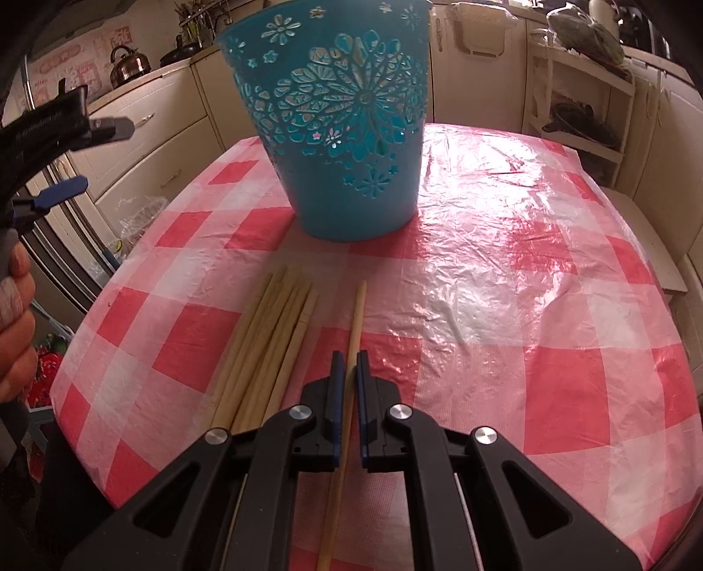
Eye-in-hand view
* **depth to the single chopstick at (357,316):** 14.8 cm.
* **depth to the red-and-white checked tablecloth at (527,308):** 13.1 cm.
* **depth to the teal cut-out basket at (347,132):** 12.0 cm.
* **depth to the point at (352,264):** 17.3 cm.
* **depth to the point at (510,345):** 12.0 cm.
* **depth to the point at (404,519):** 7.9 cm.
